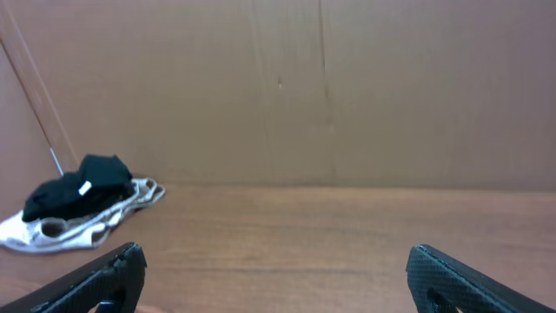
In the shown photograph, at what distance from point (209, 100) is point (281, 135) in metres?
0.193

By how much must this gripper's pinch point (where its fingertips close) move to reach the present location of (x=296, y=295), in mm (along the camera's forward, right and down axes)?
(288, 29, 156)

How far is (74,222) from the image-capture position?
1.949 ft

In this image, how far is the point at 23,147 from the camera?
2.844 feet

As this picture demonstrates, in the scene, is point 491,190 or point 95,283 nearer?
point 95,283

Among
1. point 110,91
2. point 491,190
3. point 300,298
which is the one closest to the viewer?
point 300,298

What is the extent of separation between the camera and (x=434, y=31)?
0.502 m

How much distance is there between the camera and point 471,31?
486 mm

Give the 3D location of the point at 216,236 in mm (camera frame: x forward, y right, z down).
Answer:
(539, -112, 156)

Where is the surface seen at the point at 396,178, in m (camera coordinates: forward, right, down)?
(0.623, 0.268, 0.052)

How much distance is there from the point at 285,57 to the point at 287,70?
27 mm

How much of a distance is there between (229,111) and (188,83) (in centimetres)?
12.4

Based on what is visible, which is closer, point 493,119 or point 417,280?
point 417,280

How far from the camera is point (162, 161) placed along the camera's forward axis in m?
0.797

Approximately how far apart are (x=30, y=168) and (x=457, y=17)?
3.939 ft

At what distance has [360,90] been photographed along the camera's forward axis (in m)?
0.577

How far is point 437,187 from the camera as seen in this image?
0.602 metres

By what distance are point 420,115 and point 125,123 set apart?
0.746 metres

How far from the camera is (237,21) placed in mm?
593

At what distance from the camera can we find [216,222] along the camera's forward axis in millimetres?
587

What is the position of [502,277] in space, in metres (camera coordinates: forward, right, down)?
(0.363, 0.295, 0.159)

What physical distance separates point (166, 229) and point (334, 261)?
353 mm

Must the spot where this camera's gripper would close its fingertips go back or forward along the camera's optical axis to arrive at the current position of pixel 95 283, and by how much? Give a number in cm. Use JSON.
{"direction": "back", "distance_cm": 2.5}

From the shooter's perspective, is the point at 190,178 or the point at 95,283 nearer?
the point at 95,283

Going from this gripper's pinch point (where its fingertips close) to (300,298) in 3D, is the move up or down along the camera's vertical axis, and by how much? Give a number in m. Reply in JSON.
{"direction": "down", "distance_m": 0.158}

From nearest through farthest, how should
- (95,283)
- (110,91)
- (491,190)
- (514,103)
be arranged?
(95,283), (514,103), (491,190), (110,91)

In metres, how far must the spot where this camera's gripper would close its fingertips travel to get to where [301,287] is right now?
0.338
